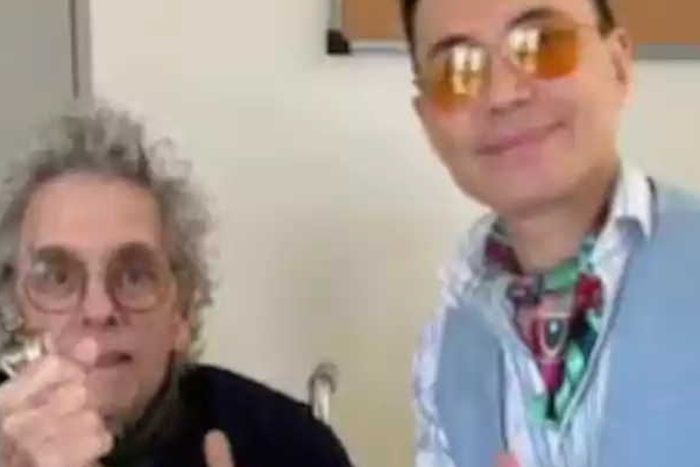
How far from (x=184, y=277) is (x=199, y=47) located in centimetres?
49

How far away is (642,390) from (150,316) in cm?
54

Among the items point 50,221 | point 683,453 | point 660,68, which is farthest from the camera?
point 660,68

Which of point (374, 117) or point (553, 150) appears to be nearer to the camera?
point (553, 150)

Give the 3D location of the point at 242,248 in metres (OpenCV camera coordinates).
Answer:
(-0.14, 0.02, 2.07)

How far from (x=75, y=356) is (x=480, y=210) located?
2.36 ft

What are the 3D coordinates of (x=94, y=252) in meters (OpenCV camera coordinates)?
(-0.25, 0.02, 1.54)

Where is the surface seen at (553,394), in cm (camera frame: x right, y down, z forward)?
(16, 13, 128)

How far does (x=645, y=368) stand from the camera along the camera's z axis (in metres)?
1.22

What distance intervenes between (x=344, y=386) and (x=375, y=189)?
0.89ft

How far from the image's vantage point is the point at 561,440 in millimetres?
1271

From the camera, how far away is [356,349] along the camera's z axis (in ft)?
6.81

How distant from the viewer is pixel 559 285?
1.30 meters

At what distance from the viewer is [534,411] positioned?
130 centimetres

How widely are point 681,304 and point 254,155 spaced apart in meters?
0.91

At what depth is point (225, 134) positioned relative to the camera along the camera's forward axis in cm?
204

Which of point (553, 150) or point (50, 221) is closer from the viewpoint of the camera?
point (553, 150)

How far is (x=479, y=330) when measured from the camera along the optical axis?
135cm

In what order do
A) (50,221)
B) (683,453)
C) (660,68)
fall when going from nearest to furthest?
(683,453), (50,221), (660,68)

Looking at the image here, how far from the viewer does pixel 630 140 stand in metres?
1.96

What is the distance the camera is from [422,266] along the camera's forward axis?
203 centimetres

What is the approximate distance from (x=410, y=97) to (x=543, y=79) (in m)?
0.74

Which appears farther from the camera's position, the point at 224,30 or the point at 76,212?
the point at 224,30
